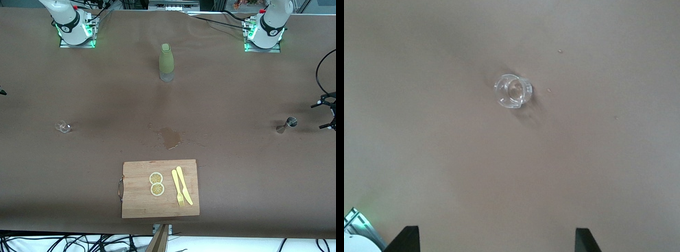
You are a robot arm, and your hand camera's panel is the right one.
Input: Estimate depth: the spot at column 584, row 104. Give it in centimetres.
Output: Maybe 42 centimetres.
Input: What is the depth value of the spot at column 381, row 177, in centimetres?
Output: I'd estimate 57 centimetres.
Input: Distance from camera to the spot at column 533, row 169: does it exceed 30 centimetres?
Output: yes
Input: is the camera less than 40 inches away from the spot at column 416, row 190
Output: yes
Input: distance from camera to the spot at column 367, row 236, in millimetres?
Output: It's roughly 607 millimetres from the lens.
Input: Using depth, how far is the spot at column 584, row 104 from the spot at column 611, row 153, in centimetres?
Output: About 9 centimetres, straight-line.
